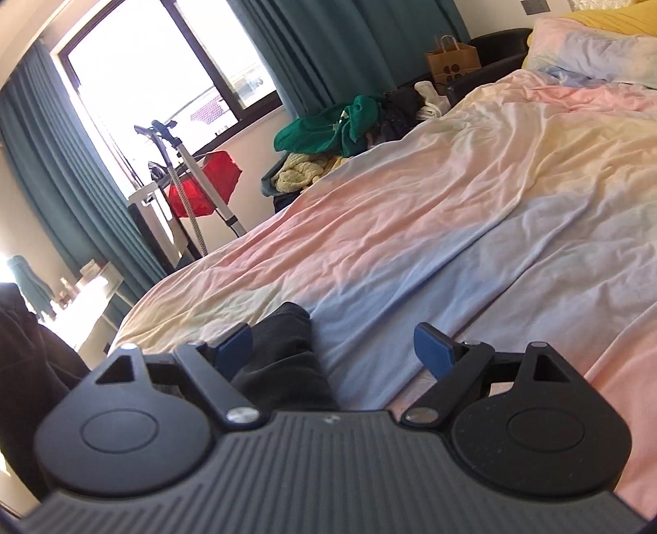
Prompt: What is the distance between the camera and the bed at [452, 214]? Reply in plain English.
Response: Looking through the camera, the bed at [452, 214] is about 40.9 centimetres away.

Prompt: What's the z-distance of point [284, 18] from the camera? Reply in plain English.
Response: The camera is separated from point [284, 18] by 127.6 centimetres.

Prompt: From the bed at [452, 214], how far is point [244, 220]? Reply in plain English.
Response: Point [244, 220] lies at a distance from the bed at [452, 214] of about 167.8 centimetres.

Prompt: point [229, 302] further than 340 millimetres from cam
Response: yes

